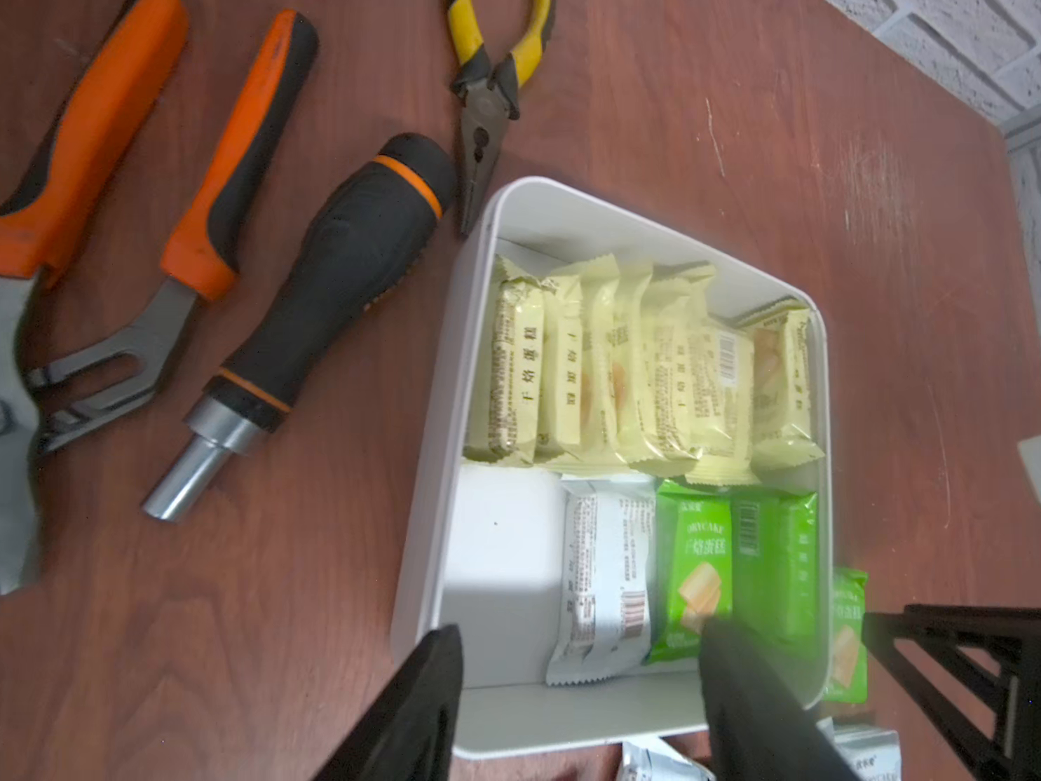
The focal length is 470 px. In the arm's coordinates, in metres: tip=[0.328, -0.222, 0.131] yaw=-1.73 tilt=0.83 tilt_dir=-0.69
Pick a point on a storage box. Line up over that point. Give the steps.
Storage box: pixel (437, 523)
Where the gripper would land: (451, 557)
Gap right in the image ≈ -0.018 m
Gap up in the image ≈ 0.016 m
Image right, in the arm's axes = (cos(yaw), sin(yaw)) = (cos(-1.73), sin(-1.73)) = (-0.159, -0.987)
Image up, in the arm's axes = (-sin(yaw), cos(yaw)) = (0.987, -0.159)
Move = gap right × image right + gap up × image up = -0.018 × (-0.159, -0.987) + 0.016 × (0.987, -0.159) = (0.019, 0.015) m
Goal = tip + move = (0.328, -0.222) + (0.019, 0.015) = (0.347, -0.207) m
Length of the move = √(0.019² + 0.015²) = 0.024 m
Lined up before the move (within 0.02 m)? 0.024 ≥ 0.02, so no
